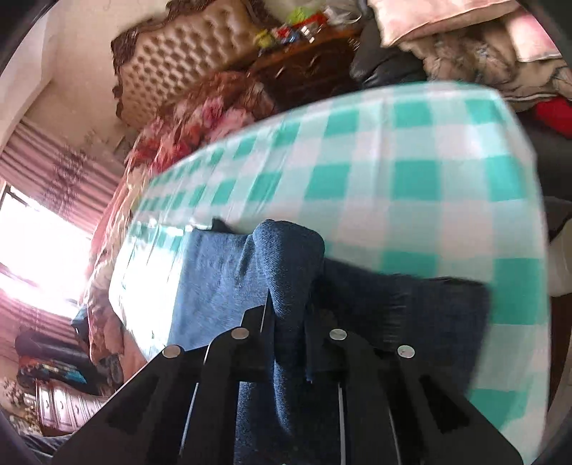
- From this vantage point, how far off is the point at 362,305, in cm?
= 15.7
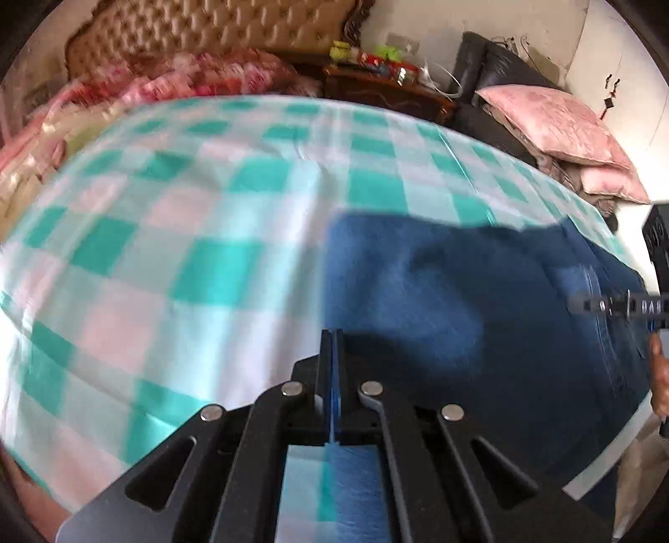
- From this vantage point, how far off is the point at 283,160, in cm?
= 26.5
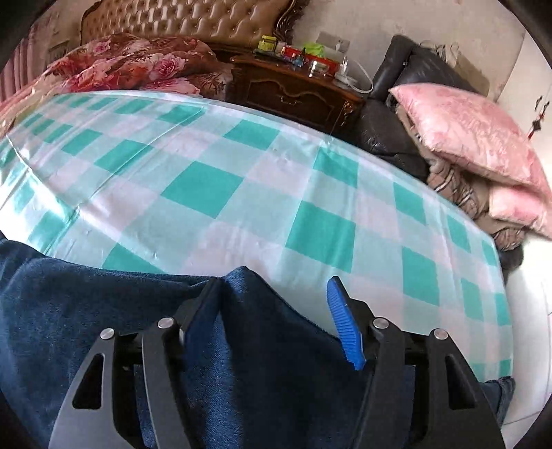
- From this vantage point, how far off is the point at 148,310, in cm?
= 9.4
